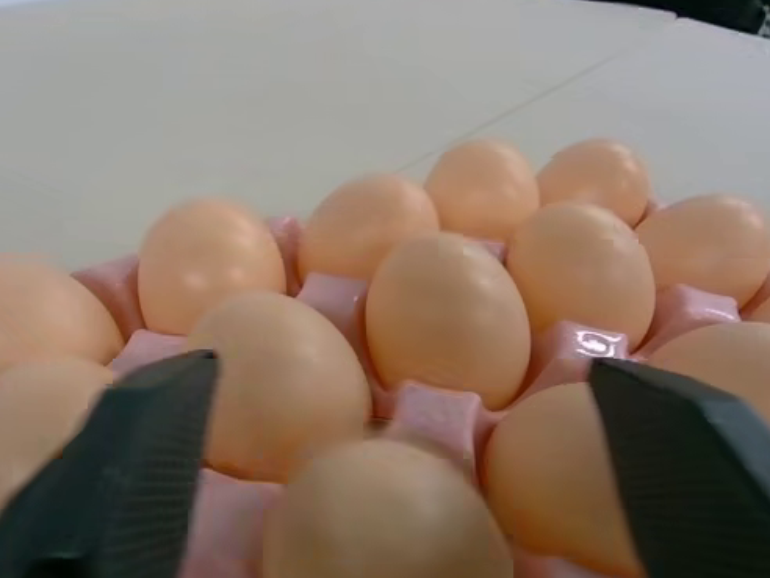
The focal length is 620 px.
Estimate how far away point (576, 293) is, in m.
0.147
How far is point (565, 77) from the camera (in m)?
0.451
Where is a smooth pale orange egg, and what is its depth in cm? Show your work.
Pixel: (448, 326)
Opposite edges: (366, 299), (530, 333)
Apparent size = sqrt((530 - 366)**2 + (333 - 299)**2) = 167 px
True size ~ 3.8 cm
Distance = focal length * true size / apparent size = 620 * 3.8 / 167 = 14.1 cm
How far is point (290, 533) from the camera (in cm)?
9.6
